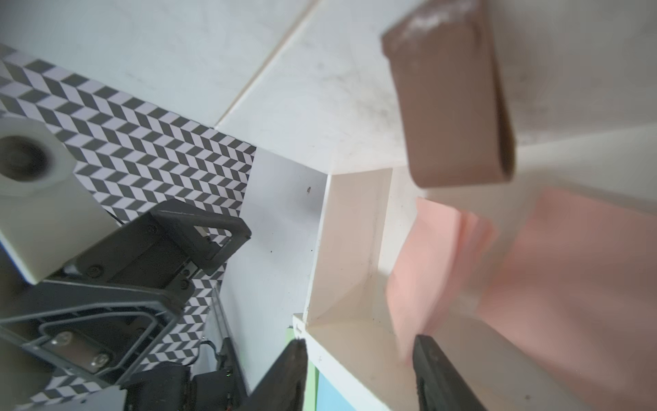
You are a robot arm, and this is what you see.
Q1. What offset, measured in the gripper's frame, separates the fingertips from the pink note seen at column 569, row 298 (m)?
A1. 0.102 m to the right, 0.007 m up and 0.018 m forward

